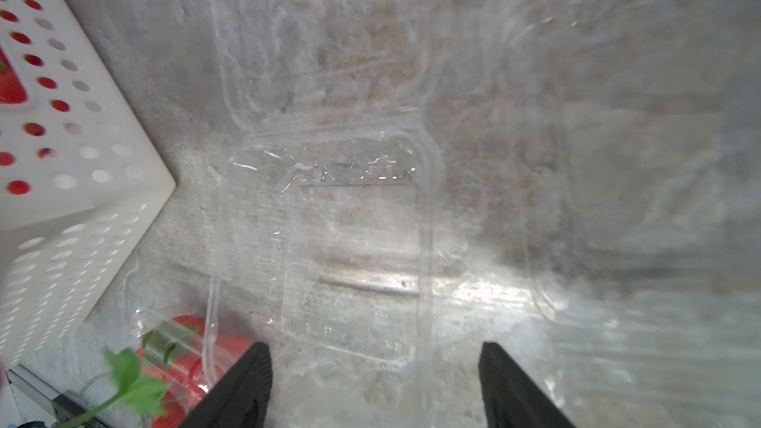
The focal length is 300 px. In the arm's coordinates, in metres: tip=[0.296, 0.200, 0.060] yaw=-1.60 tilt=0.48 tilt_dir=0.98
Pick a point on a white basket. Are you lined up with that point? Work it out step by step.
White basket: at (65, 233)
Spot straight below the gripper: (426, 281)
Error right in the image: about -0.178 m
Error up in the image: about 0.013 m
Image right, in the arm's axes = (cos(yaw), sin(yaw)) = (cos(-1.60), sin(-1.60)) = (-0.029, -1.000)
Image up, in the arm's axes = (-sin(yaw), cos(yaw)) = (1.000, -0.029)
Move = error right * image right + error up * image up = -0.178 * (-0.029, -1.000) + 0.013 * (1.000, -0.029) = (0.018, 0.178) m
Goal = tip + move = (0.296, 0.200) + (0.018, 0.178) = (0.314, 0.378) m
Length of the move = sqrt(0.018^2 + 0.178^2) = 0.179 m
Lined up (within 0.02 m)? 0.179 >= 0.02, so no
